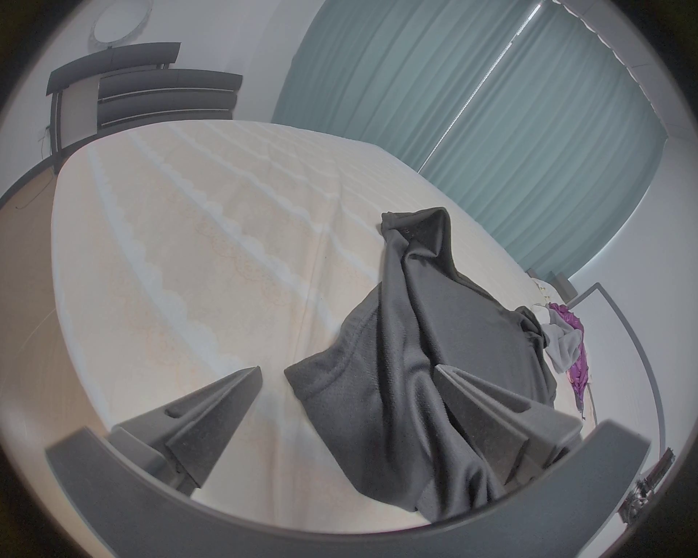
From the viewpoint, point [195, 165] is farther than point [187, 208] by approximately 1.5 inches.
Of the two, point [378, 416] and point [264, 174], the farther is point [264, 174].
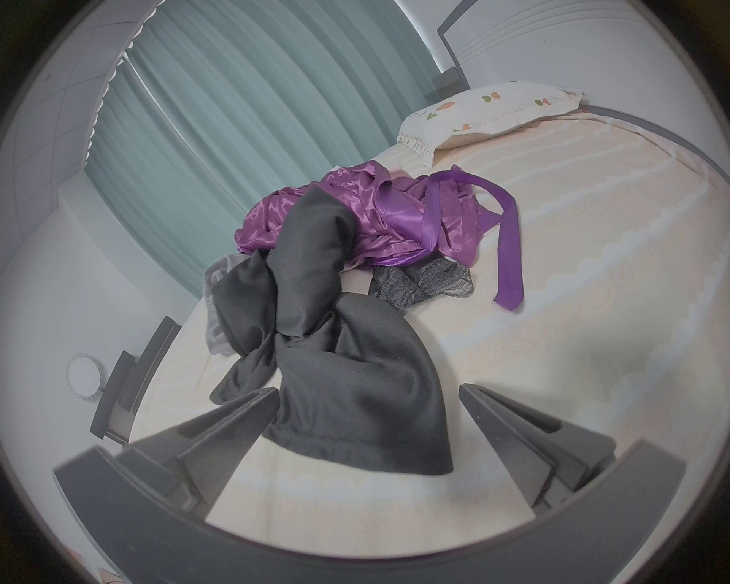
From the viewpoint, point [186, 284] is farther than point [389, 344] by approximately 72.9 inches.
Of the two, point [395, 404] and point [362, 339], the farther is point [362, 339].
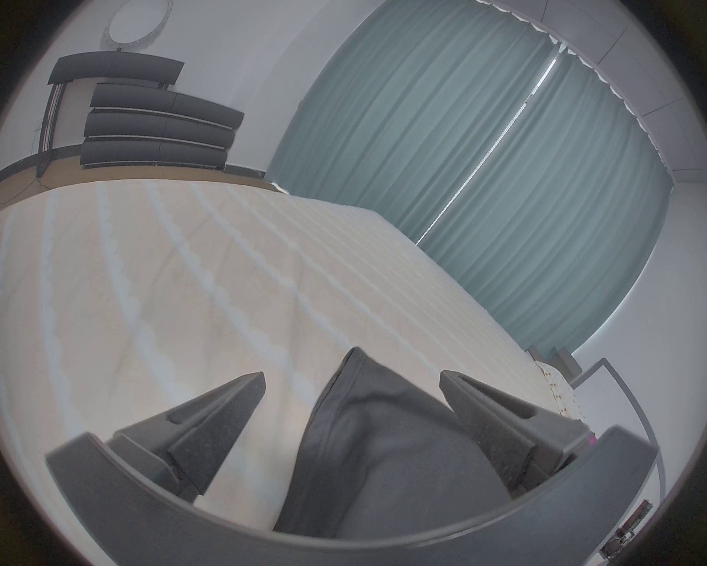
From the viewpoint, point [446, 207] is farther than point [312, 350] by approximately 39.9 inches.
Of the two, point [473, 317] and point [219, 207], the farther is point [473, 317].
